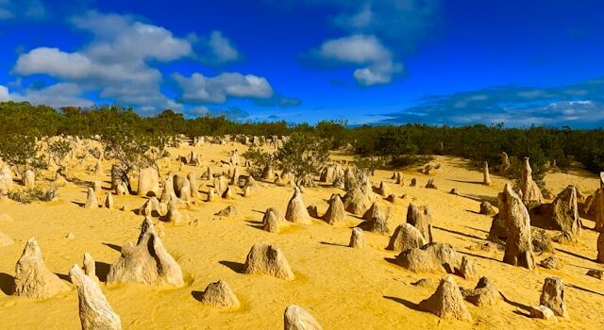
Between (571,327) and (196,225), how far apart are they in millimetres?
10218

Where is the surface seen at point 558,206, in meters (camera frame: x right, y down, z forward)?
(10.96, 1.80, 18.44)

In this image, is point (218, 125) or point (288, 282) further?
point (218, 125)

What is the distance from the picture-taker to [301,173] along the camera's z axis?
24.5 meters

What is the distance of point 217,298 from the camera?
310 inches

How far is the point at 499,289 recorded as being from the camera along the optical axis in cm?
972

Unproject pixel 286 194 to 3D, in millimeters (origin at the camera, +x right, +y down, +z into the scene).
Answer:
(-767, 1463, 21219)

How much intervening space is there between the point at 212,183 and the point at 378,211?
994 centimetres

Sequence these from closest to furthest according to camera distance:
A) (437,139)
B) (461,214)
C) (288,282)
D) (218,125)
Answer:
(288,282)
(461,214)
(437,139)
(218,125)

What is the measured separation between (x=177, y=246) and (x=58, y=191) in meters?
10.1

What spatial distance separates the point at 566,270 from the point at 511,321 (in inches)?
245

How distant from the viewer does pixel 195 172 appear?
88.6 ft

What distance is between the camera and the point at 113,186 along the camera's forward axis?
18.9 m

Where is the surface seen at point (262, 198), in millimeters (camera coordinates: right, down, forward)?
(-1773, 1517, 19516)

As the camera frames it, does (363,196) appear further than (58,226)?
Yes

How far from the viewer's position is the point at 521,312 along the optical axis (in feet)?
28.1

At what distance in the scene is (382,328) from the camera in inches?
295

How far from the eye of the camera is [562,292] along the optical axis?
28.9ft

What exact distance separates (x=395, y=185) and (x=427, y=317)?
2009 cm

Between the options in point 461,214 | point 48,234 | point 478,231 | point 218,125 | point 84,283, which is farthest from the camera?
point 218,125

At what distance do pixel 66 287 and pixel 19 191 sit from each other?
447 inches

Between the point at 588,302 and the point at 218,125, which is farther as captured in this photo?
the point at 218,125

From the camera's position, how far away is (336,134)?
4912 cm
